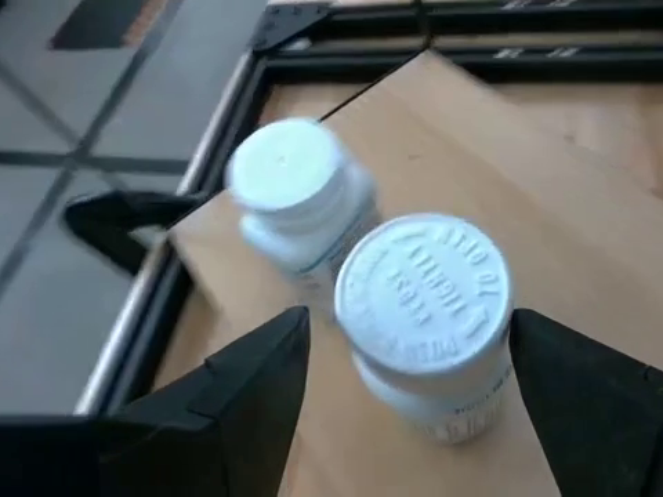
### Test item: indicate whether the white medicine bottle seen at <300, 185> is located left or right of the gripper.
[a] left
[b] right
[a]

### The gripper should point straight at the white cap seen at <423, 285>. How far must it move in each in-plane direction?
Right: 0.0 cm and up: 1.3 cm

### How far must the end effector move forward until its tips are level with the white medicine bottle seen at <300, 185>?
[a] 4.5 cm
[b] 13.8 cm
[c] 7.9 cm
[a]

